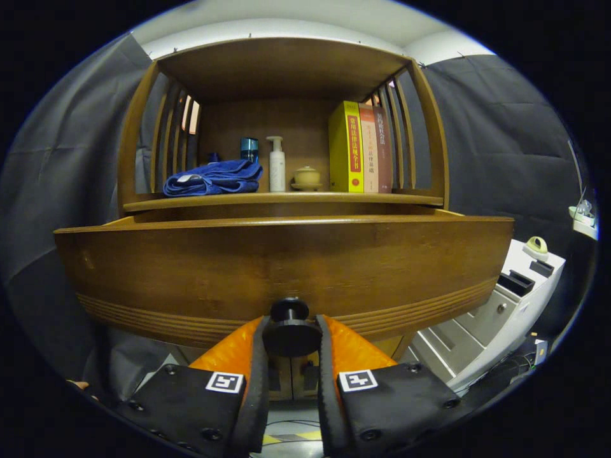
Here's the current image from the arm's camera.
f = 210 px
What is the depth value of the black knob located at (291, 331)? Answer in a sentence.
The distance between the lens and the black knob located at (291, 331) is 99 millimetres.

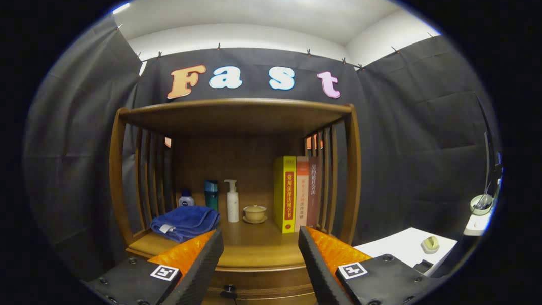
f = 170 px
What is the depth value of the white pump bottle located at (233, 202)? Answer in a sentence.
The distance between the lens and the white pump bottle located at (233, 202) is 578 millimetres.

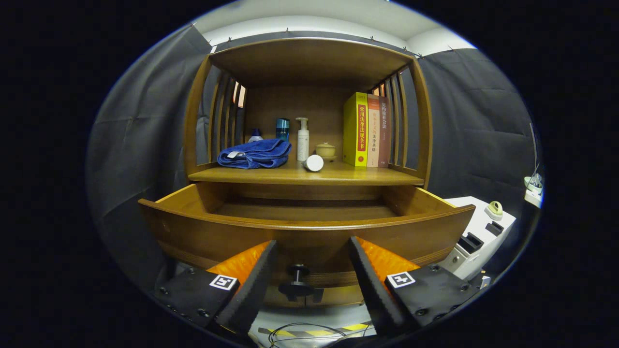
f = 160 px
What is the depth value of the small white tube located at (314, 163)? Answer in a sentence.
The distance between the lens and the small white tube located at (314, 163) is 369 millimetres.

